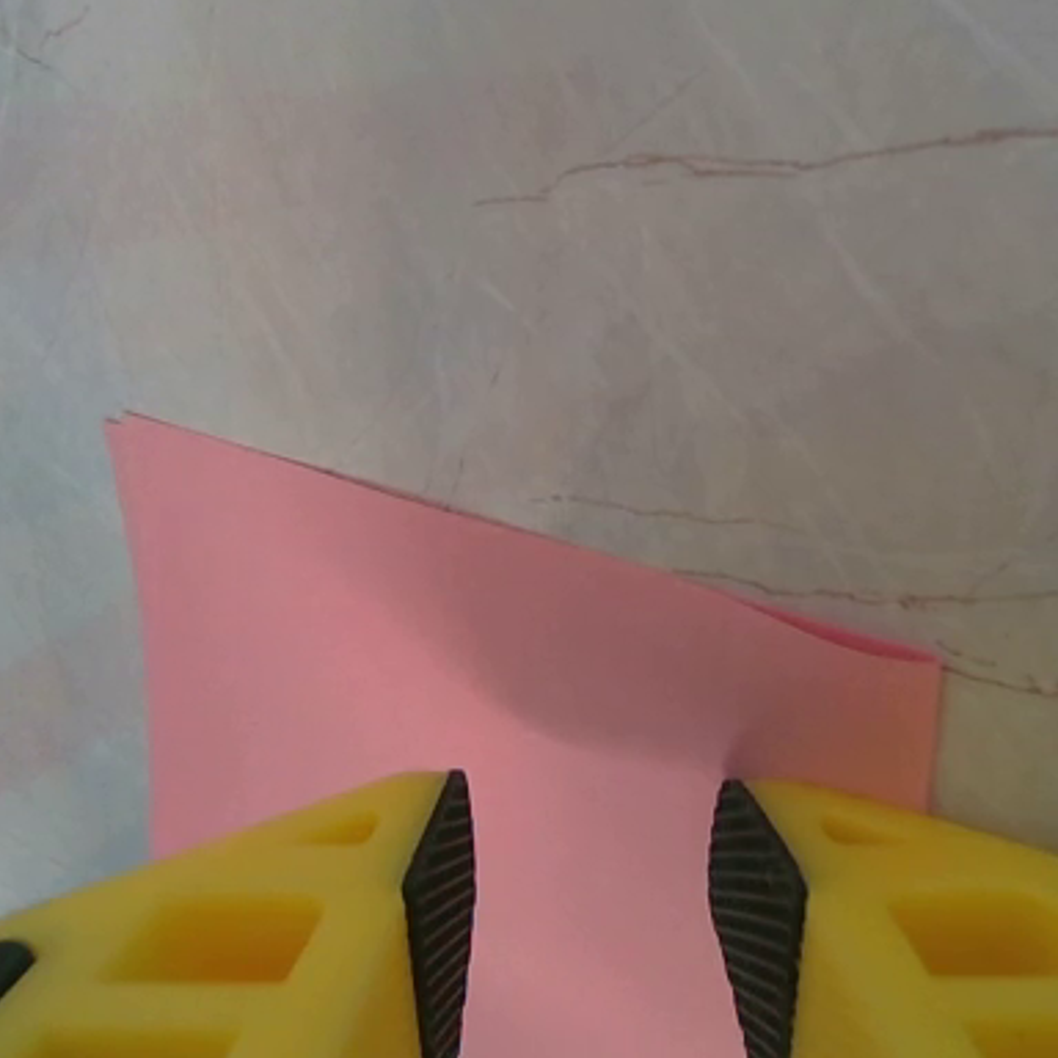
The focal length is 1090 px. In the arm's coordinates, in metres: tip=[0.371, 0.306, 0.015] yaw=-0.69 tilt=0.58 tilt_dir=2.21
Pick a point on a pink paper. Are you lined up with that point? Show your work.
Pink paper: at (345, 635)
Where the gripper would land: (640, 786)
Offset right in the image ≈ -0.036 m
Offset up in the image ≈ 0.004 m
Image right, in the arm's axes = (cos(yaw), sin(yaw)) = (cos(-0.69), sin(-0.69)) = (0.771, -0.637)
Image up, in the arm's axes = (-sin(yaw), cos(yaw)) = (0.637, 0.771)
Move = offset right × image right + offset up × image up = -0.036 × (0.771, -0.637) + 0.004 × (0.637, 0.771) = (-0.025, 0.026) m
New position = tip + move = (0.371, 0.306) + (-0.025, 0.026) = (0.346, 0.332) m
Distance to move = √((-0.025)² + 0.026²) = 0.036 m
Lined up (within 0.02 m)? 0.036 ≥ 0.02, so no
